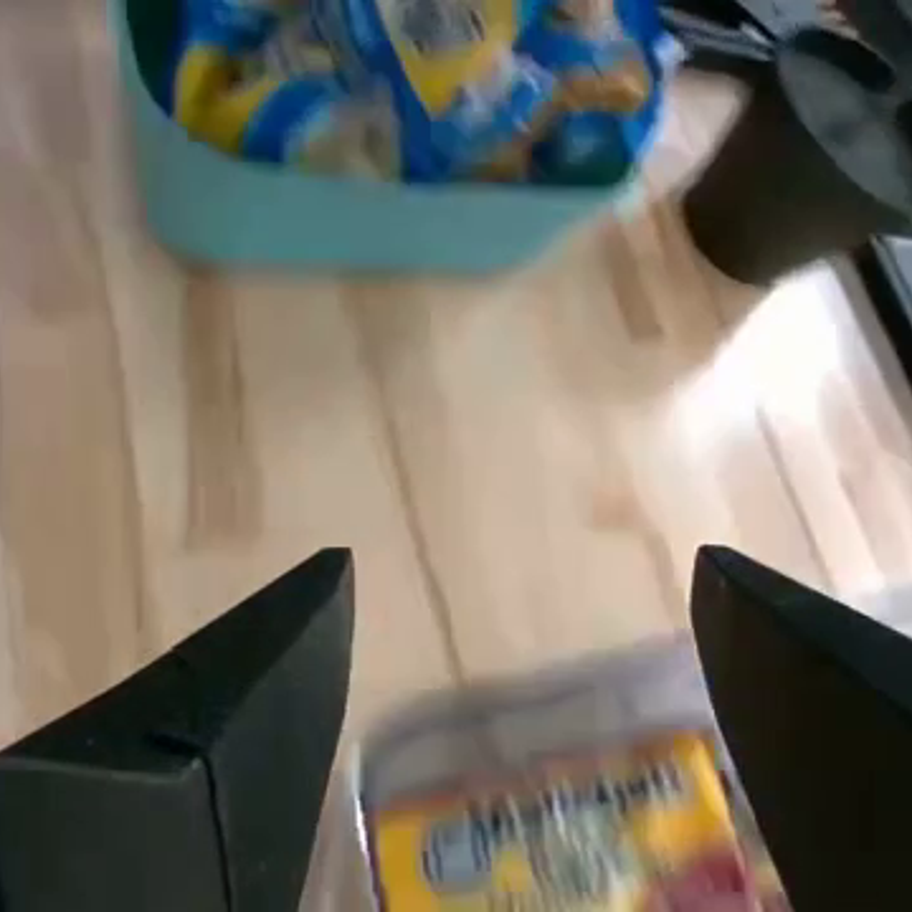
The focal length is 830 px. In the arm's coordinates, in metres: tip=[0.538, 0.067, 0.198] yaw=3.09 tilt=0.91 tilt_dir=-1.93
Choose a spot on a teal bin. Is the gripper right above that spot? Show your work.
Teal bin: at (236, 214)
Going straight down, the gripper lands at: (289, 767)
Error right in the image ≈ -0.045 m
Error up in the image ≈ 0.166 m
Image right, in the arm's axes = (cos(yaw), sin(yaw)) = (cos(3.09), sin(3.09)) = (-0.999, 0.052)
Image up, in the arm's axes = (-sin(yaw), cos(yaw)) = (-0.052, -0.999)
Move = error right * image right + error up * image up = -0.045 * (-0.999, 0.052) + 0.166 * (-0.052, -0.999) = (0.036, -0.168) m
New position = tip + move = (0.538, 0.067) + (0.036, -0.168) = (0.574, -0.101) m
Distance to move = sqrt(0.036^2 + (-0.168)^2) = 0.172 m
Lined up (within 0.02 m)? 0.172 >= 0.02, so no
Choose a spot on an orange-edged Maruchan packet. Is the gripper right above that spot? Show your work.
Orange-edged Maruchan packet: at (599, 834)
Going straight down, the gripper lands at: (289, 767)
Error right in the image ≈ 0.091 m
Error up in the image ≈ -0.019 m
Image right, in the arm's axes = (cos(yaw), sin(yaw)) = (cos(3.09), sin(3.09)) = (-0.999, 0.052)
Image up, in the arm's axes = (-sin(yaw), cos(yaw)) = (-0.052, -0.999)
Move = error right * image right + error up * image up = 0.091 * (-0.999, 0.052) + (-0.019) * (-0.052, -0.999) = (-0.090, 0.024) m
New position = tip + move = (0.538, 0.067) + (-0.090, 0.024) = (0.448, 0.091) m
Distance to move = sqrt((-0.090)^2 + 0.024^2) = 0.093 m
Lined up (within 0.02 m)? 0.093 >= 0.02, so no
